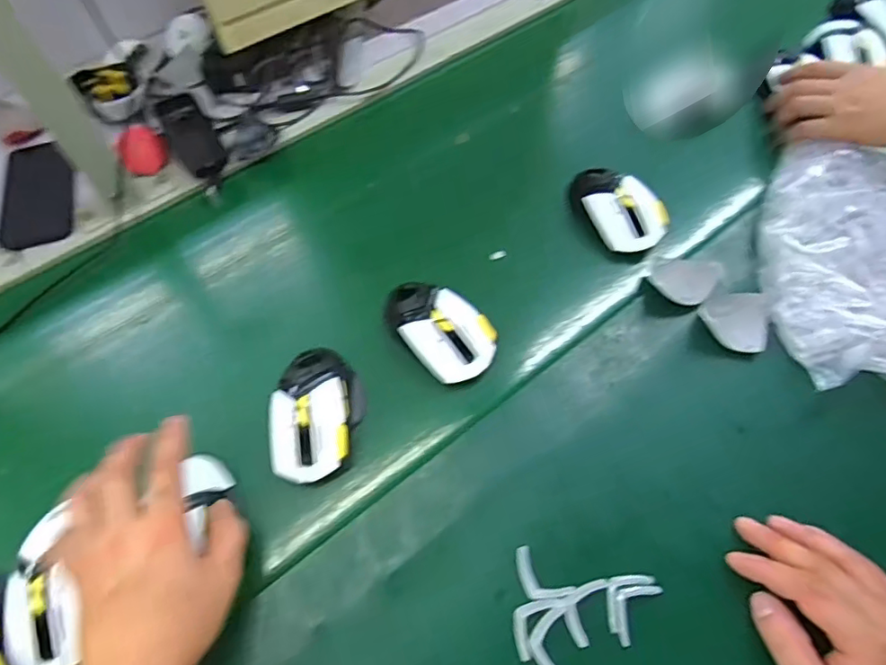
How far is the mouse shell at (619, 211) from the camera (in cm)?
57.2
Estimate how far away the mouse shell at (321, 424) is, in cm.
46.0
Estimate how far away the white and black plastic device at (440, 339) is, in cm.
49.9
